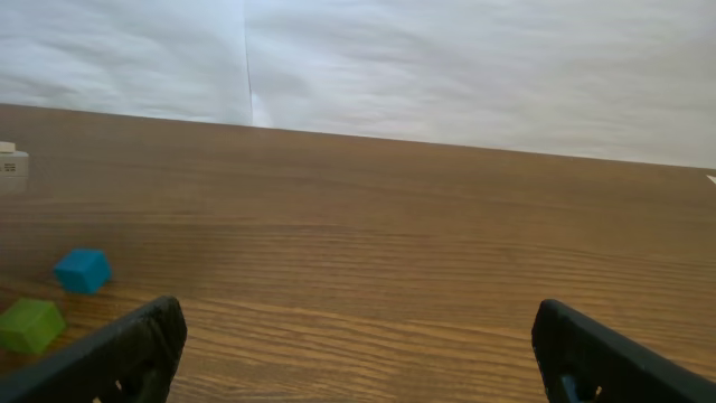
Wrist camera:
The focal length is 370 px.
If the left half of the photo were blacked out, could you still see the green cube at (30, 322)?
Answer:
no
If the wrist turned the camera toward the green cube at (30, 322), would it be turning left or right?
Answer:
left
